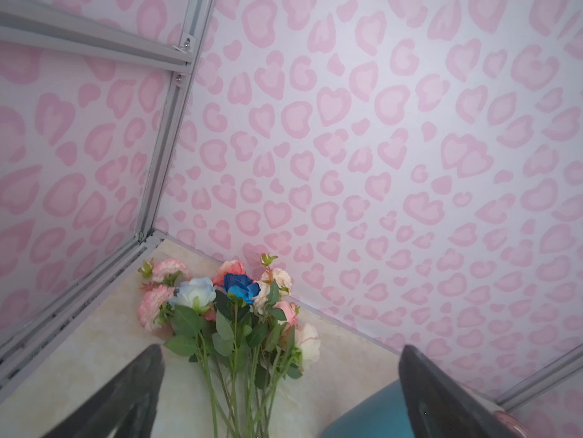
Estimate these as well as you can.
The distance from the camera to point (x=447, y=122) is 0.525 meters.
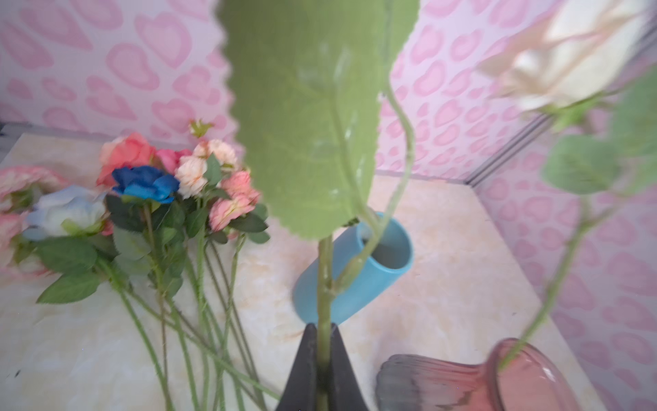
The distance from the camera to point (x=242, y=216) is 0.401 meters.
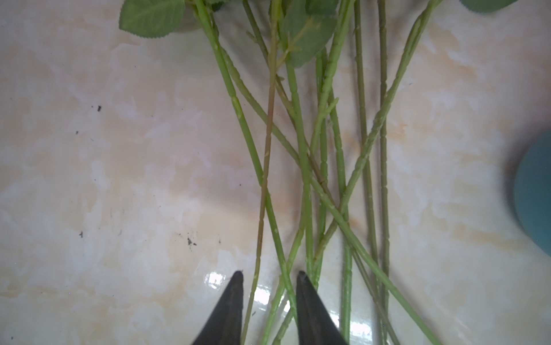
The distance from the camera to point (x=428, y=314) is 0.144 meters.
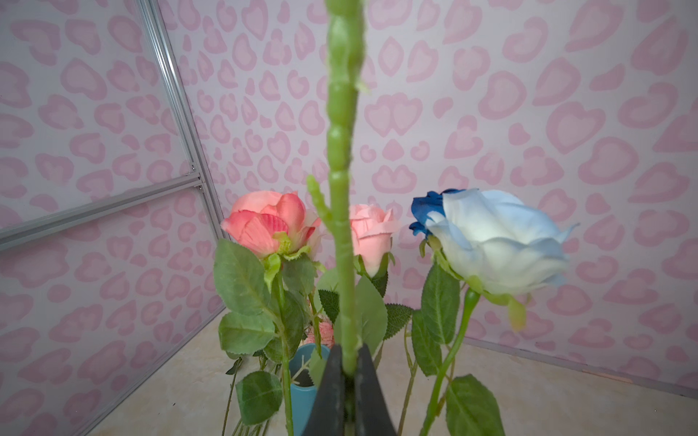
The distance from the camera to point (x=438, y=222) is 0.142 meters.
